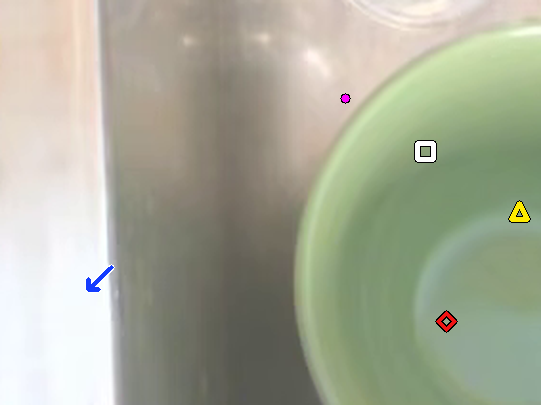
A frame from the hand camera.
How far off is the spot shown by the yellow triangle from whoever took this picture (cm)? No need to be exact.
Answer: It's about 40 cm away.
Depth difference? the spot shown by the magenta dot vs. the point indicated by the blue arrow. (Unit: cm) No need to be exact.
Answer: Roughly 22 cm farther from the camera.
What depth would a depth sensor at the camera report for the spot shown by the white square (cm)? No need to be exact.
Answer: It's 36 cm away.
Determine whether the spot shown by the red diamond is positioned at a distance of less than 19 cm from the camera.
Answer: no
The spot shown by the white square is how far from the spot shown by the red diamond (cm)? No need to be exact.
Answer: Close to 7 cm.
